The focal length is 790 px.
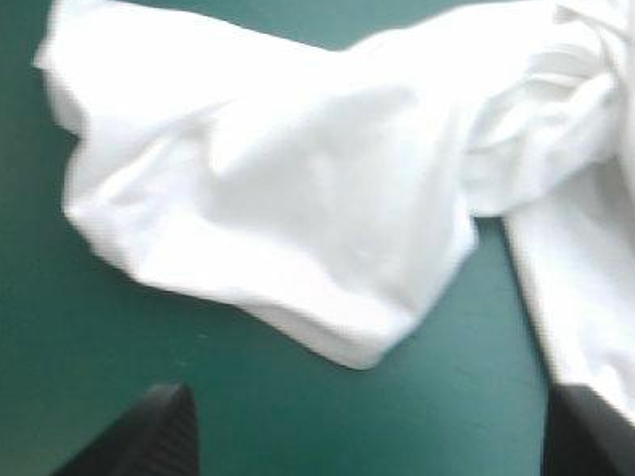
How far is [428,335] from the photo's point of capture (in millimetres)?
328

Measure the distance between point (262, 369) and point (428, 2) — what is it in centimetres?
17.8

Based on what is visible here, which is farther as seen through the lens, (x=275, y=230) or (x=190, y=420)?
(x=275, y=230)

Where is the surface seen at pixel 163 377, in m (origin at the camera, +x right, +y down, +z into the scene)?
(-0.064, 0.058, 0.337)

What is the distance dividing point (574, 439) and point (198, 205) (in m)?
0.24

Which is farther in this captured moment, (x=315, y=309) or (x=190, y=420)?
(x=315, y=309)

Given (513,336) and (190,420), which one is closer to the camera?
(190,420)

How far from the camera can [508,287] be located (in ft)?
1.08

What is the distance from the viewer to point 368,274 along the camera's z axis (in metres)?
0.33

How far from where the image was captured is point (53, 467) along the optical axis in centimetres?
33.4

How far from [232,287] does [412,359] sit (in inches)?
3.14

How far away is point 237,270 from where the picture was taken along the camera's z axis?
31.7 centimetres

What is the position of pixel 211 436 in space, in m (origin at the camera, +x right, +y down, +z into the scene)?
(-0.043, 0.081, 0.330)

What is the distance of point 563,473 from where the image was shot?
10.7 centimetres

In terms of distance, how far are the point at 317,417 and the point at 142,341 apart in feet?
0.26

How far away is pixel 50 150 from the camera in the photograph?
1.188 feet

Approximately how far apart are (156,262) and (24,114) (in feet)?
0.35

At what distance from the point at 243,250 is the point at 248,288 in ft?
0.05

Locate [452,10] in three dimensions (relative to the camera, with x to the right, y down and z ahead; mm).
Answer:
(56, -94, 324)

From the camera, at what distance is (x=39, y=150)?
36.3cm

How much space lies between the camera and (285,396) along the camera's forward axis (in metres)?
0.33
